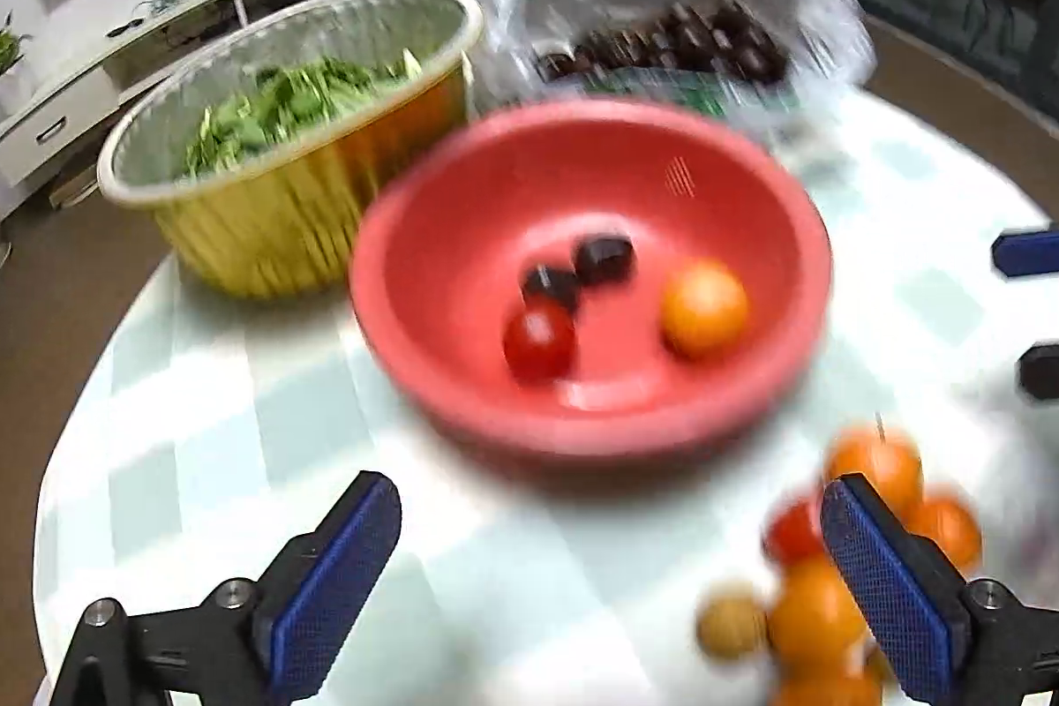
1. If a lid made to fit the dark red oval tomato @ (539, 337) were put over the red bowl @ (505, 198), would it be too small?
Yes.
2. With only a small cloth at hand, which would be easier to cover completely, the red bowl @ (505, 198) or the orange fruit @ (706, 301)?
The orange fruit.
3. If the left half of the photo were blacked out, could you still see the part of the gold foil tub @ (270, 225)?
No.
